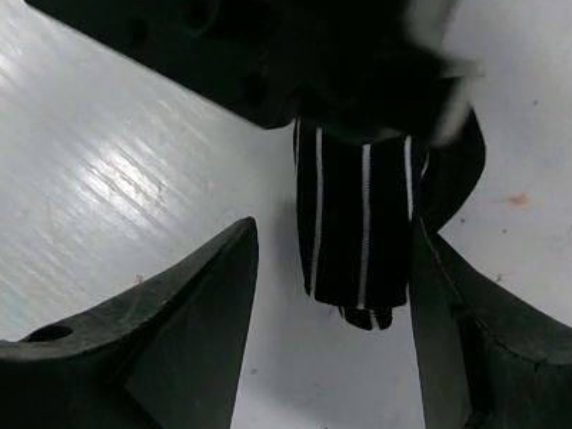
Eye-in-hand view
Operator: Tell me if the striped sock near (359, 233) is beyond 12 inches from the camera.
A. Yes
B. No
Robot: B.
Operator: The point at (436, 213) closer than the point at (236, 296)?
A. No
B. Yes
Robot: A.
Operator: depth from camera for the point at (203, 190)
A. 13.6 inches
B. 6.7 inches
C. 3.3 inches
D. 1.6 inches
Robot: B.
